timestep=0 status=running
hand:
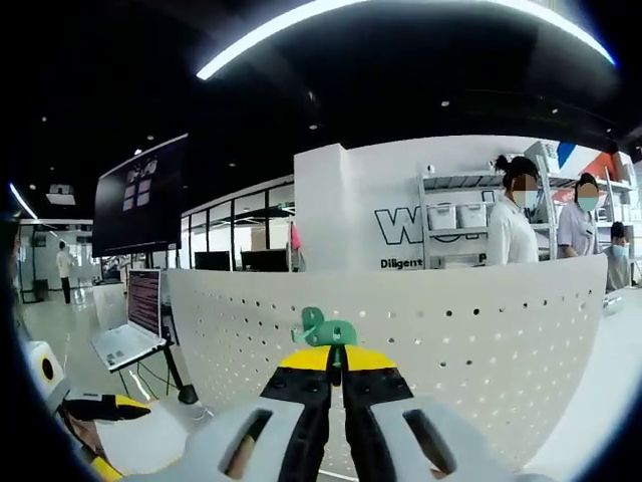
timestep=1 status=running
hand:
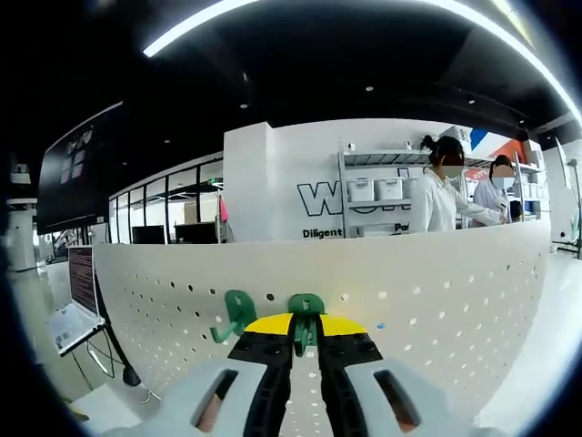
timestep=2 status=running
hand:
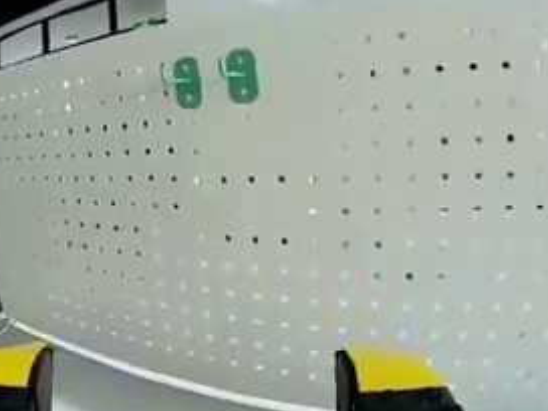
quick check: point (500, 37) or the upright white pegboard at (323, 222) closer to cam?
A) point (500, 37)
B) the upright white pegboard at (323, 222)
A
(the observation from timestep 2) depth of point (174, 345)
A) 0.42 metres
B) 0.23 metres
A
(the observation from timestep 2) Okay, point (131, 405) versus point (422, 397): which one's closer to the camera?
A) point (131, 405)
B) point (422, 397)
B
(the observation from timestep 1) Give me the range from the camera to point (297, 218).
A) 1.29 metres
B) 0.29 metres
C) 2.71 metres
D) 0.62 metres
C
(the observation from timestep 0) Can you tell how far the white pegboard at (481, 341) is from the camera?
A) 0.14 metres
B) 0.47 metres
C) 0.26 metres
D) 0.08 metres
A
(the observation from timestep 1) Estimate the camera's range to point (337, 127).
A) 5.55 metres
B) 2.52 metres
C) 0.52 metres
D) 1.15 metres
B
